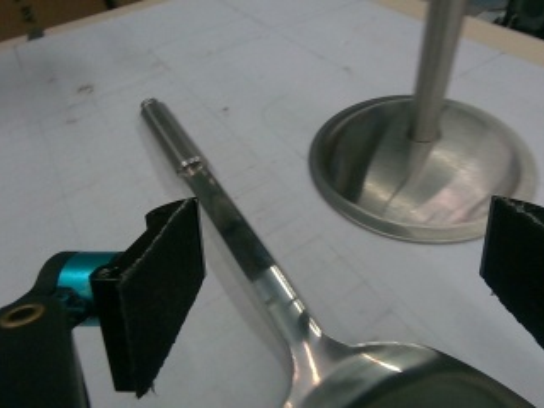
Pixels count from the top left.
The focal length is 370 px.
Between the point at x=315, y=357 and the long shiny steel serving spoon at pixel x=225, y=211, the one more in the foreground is the point at x=315, y=357.
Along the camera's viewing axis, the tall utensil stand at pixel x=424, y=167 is 223 millimetres out.
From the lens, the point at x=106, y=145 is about 303 millimetres away.
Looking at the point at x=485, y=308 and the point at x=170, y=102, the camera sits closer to the point at x=485, y=308.
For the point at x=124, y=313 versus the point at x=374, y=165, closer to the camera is the point at x=124, y=313.
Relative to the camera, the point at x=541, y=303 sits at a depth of 70 millimetres.
